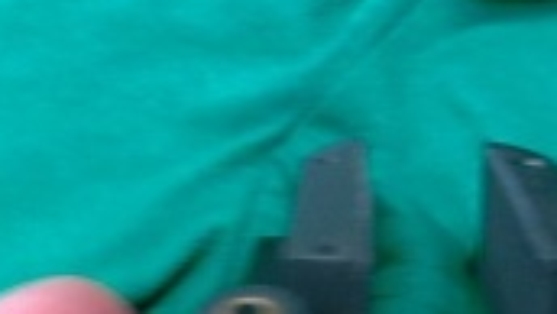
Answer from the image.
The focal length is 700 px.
larger camera distance the spot at (429, 292) or the spot at (331, 59):
The spot at (331, 59).
range the spot at (231, 114) to the spot at (422, 267):
4.1 cm.
depth of the spot at (312, 89):
12.1 cm.
point-to-point distance the spot at (429, 292)–the spot at (331, 59):
4.5 cm.
the spot at (435, 292) depth estimate:
10.0 cm.
